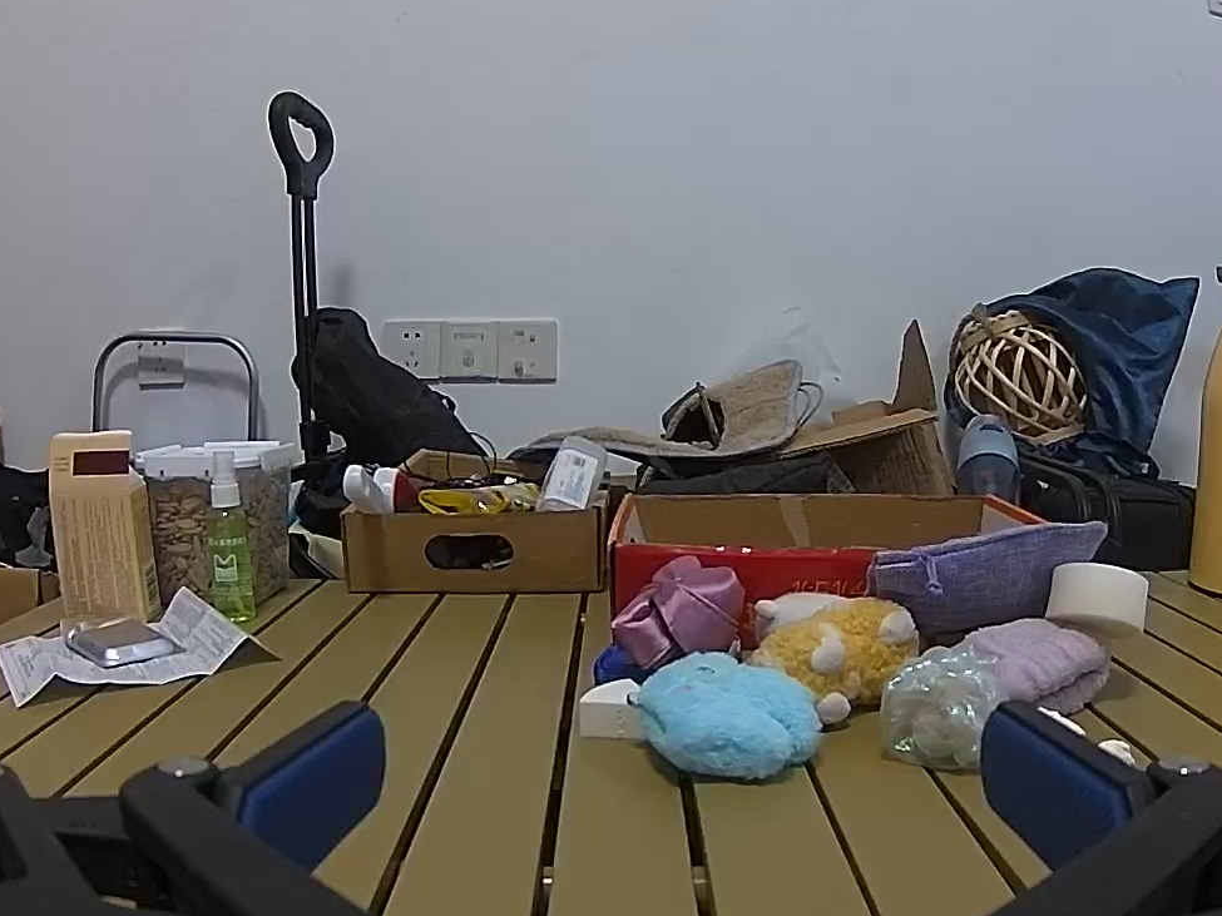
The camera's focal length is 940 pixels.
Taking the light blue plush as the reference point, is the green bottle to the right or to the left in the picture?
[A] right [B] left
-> [B] left
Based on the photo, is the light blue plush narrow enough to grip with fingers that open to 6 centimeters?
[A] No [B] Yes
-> [A] No
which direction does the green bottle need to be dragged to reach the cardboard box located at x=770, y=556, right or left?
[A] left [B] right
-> [B] right
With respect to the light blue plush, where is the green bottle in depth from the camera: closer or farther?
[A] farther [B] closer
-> [A] farther
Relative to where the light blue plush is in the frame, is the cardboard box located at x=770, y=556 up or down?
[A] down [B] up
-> [B] up
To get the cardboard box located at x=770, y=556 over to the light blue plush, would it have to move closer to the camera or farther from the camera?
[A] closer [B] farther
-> [A] closer
